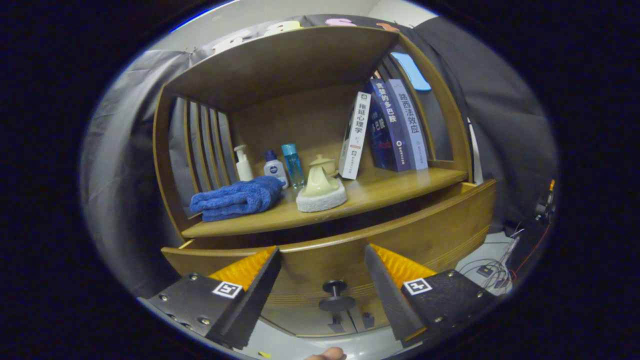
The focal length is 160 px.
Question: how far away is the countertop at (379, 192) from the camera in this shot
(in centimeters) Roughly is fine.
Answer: 24 centimetres.

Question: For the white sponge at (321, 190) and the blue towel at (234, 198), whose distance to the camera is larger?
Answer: The blue towel.

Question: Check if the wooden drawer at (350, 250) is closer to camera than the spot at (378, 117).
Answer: Yes.

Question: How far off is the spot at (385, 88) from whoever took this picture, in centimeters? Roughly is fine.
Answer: 30 centimetres.

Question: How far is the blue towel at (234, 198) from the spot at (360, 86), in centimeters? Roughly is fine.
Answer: 57 centimetres.

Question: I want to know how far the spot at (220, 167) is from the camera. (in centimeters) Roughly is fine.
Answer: 41 centimetres.

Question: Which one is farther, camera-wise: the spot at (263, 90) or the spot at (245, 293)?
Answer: The spot at (263, 90).

